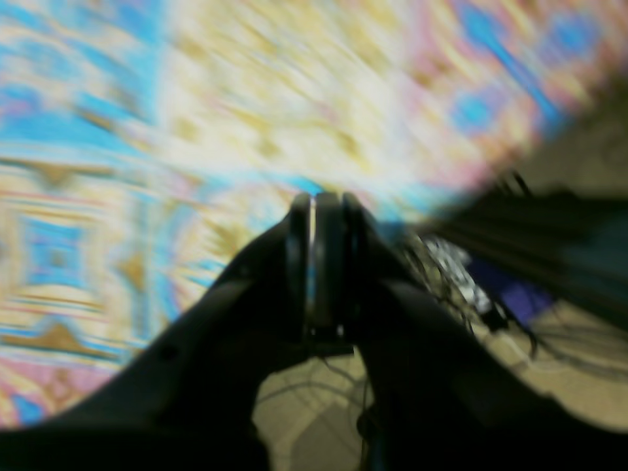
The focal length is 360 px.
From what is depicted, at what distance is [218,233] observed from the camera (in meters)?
0.15

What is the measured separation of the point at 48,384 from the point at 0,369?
2.6 cm

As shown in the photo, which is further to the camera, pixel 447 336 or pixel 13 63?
pixel 13 63

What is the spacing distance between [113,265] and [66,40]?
0.321 feet

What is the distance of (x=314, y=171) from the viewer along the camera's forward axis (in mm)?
150

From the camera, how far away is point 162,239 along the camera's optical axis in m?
0.16

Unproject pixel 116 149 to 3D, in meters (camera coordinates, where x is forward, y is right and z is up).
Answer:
(0.156, -0.085, 0.037)

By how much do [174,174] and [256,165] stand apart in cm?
3.5

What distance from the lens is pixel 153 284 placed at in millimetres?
160

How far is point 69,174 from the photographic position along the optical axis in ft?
0.52

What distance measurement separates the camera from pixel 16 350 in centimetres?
17.0

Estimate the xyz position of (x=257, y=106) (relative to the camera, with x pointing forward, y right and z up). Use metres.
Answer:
(0.150, -0.023, 0.054)

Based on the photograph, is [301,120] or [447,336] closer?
[447,336]

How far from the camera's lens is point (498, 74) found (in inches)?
5.47

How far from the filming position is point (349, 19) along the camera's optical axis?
0.14 m

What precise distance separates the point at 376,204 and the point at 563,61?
9.2 centimetres

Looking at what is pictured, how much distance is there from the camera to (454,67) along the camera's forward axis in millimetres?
141

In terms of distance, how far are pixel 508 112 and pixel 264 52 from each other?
0.10 meters

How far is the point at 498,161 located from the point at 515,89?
2.9cm

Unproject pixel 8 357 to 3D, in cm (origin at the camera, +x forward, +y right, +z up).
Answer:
(17.1, -14.5, -5.8)
